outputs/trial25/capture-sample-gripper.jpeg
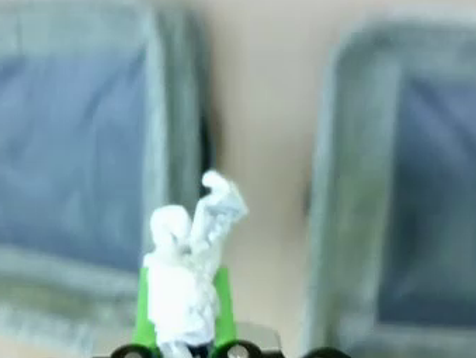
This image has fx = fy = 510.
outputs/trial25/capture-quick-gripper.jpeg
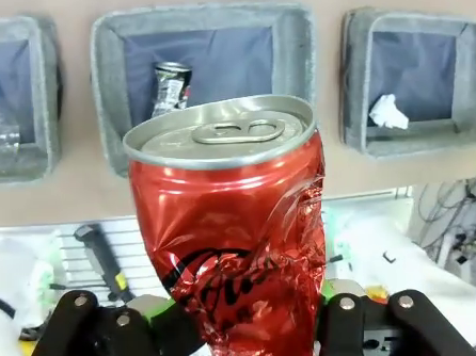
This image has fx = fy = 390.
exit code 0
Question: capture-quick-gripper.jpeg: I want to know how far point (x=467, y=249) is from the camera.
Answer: 208.4 cm

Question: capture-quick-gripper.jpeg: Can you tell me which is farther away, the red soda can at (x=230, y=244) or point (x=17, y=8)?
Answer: point (x=17, y=8)

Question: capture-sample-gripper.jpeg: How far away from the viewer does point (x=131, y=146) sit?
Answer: 32.9 cm

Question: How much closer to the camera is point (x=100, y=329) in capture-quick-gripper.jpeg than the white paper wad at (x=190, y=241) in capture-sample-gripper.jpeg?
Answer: 3.6 cm

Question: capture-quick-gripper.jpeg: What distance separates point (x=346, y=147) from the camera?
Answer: 64.2 cm

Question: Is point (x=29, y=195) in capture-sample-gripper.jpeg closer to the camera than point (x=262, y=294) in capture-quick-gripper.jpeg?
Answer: no

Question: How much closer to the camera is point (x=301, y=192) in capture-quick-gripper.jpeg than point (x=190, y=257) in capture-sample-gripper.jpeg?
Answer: 4.2 cm

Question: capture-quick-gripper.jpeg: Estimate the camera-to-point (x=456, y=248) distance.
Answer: 207.7 cm

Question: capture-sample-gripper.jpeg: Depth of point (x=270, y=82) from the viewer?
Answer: 30.8 cm

